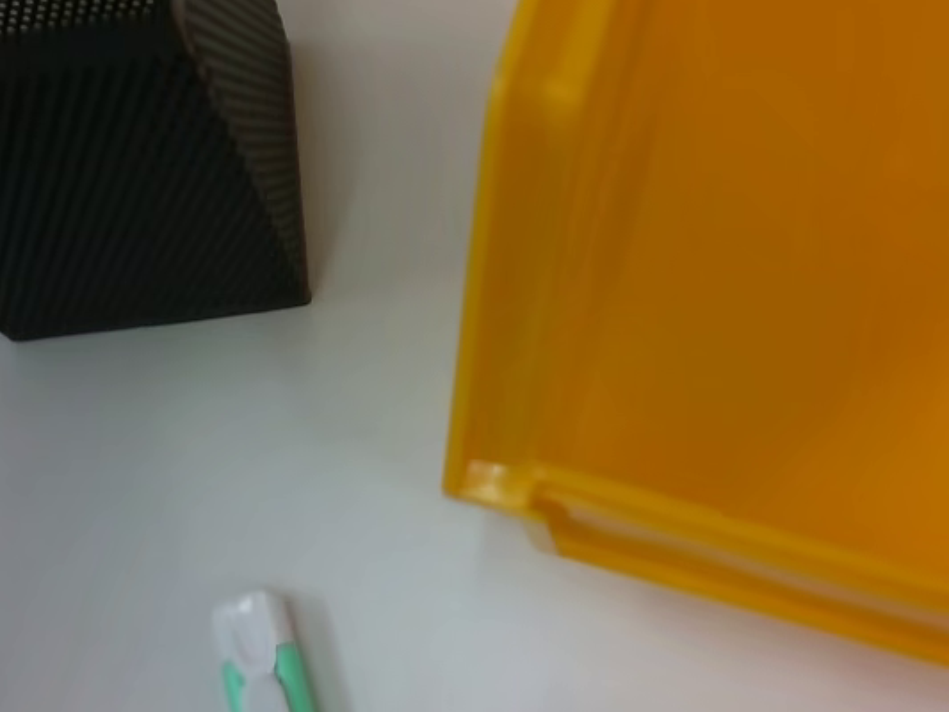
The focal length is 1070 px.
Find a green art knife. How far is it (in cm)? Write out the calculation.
Pixel: (278, 711)
Edge pixels: (231, 710), (312, 690)
Apparent size = √((312 − 231)² + (710 − 690)²) = 83 px
Real size ≈ 1.6 cm
Distance = focal length × real size / apparent size = 1070 × 1.6 / 83 = 20.6 cm
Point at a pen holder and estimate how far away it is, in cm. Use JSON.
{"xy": [63, 157], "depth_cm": 18.3}
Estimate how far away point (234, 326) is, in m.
0.250
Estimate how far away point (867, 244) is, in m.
0.239
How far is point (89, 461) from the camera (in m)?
0.244
